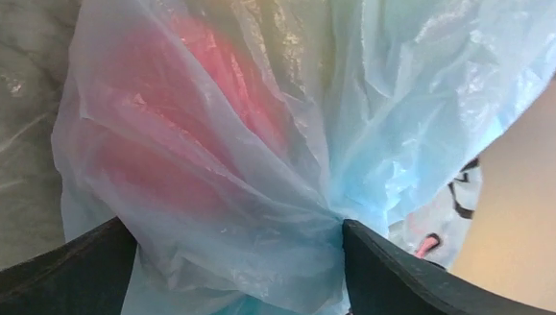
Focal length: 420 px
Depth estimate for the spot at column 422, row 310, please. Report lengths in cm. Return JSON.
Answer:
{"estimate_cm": 7.8}
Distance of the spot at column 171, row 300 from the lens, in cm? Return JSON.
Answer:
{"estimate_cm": 14.2}
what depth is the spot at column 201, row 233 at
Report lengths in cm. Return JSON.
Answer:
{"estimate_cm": 12.7}
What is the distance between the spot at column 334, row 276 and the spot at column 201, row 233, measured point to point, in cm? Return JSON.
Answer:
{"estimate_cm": 4.8}
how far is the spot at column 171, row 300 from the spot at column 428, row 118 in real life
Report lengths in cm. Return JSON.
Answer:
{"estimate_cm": 11.0}
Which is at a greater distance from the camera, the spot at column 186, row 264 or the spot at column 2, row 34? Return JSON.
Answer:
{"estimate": "spot at column 2, row 34"}
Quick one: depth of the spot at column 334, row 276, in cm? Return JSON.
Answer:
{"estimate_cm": 14.1}
